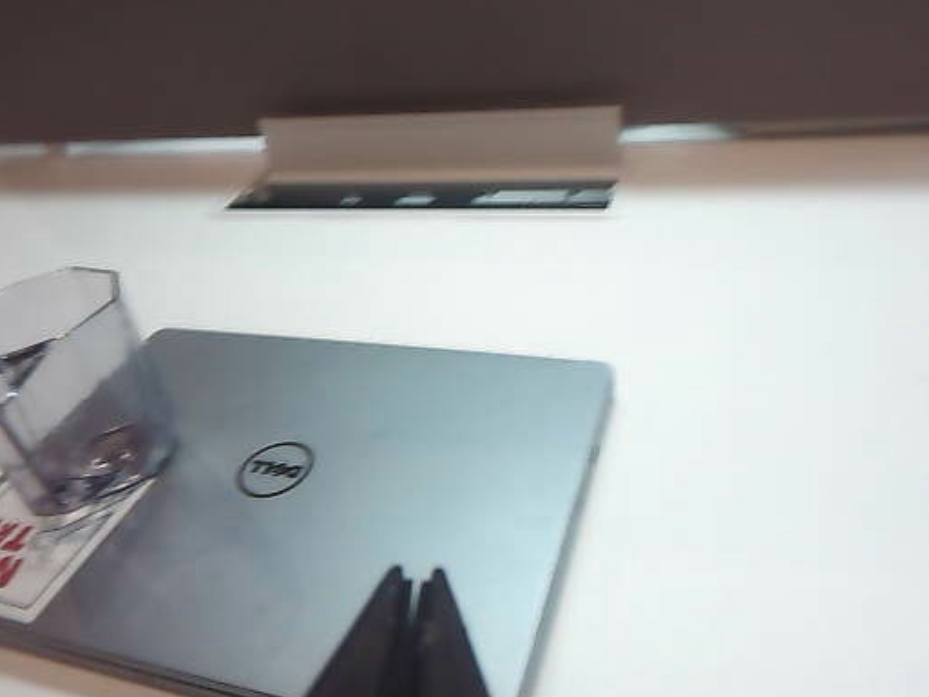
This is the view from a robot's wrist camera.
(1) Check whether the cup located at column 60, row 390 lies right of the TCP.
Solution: no
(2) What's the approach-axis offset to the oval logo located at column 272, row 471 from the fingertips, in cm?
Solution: 26 cm
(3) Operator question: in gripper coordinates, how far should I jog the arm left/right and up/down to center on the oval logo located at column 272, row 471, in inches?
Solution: 5 in left / 9 in down
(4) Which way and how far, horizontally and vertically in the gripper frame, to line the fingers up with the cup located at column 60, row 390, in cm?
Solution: 20 cm left / 17 cm down
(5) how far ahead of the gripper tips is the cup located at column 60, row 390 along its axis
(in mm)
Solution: 240 mm
